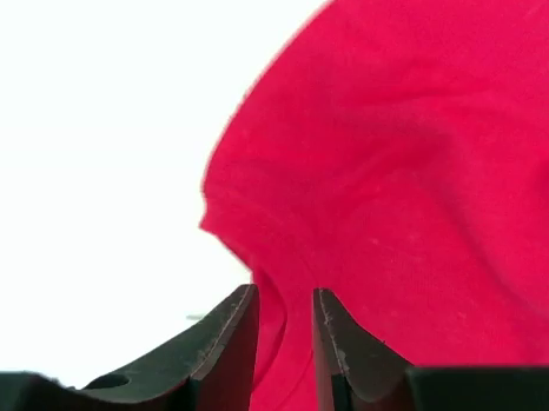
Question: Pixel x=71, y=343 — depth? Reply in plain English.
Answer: The camera is 29.1 centimetres from pixel x=71, y=343.

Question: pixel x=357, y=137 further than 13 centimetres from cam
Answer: Yes.

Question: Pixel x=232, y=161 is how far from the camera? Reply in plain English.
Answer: Maybe 26.1 centimetres.

